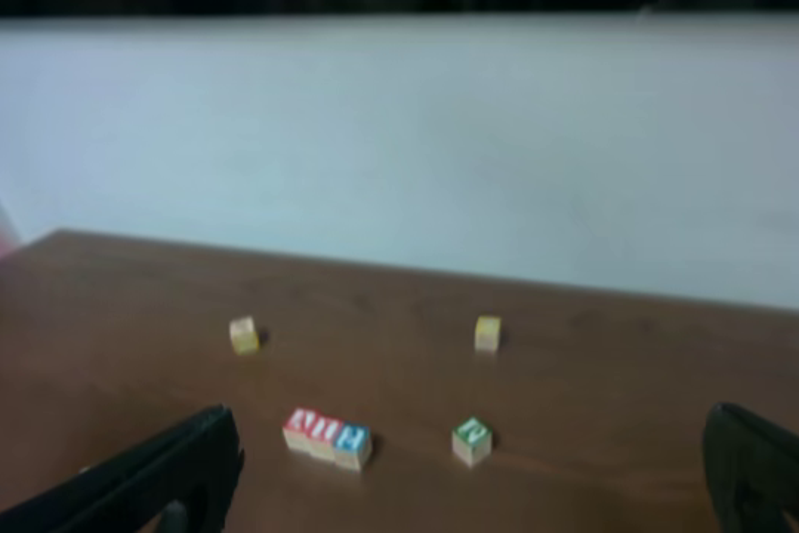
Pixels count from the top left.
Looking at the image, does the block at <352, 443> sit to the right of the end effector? no
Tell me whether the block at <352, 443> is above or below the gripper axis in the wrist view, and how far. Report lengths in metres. About 0.294 meters down.
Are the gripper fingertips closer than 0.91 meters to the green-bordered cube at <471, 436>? yes
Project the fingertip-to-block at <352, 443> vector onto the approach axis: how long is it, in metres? Estimated 0.292 meters.
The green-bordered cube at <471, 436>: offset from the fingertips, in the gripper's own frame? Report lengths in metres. Go 0.005 meters right, 0.291 meters down and 0.301 meters forward.
